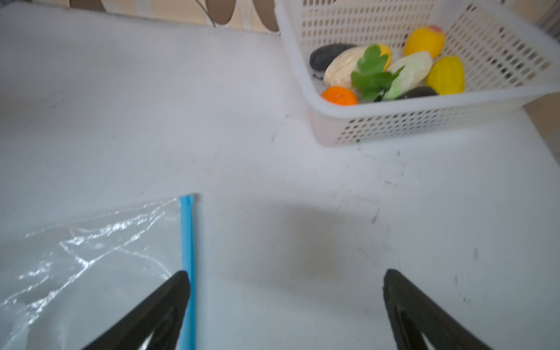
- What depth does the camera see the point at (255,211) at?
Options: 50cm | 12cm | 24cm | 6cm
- 24cm
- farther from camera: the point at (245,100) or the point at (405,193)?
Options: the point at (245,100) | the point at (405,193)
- the point at (245,100)
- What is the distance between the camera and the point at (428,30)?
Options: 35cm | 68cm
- 35cm
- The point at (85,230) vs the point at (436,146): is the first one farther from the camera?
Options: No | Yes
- No
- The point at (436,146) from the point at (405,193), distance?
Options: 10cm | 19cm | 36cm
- 10cm
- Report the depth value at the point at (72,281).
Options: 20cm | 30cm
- 20cm
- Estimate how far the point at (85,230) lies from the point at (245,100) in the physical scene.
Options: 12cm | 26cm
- 26cm
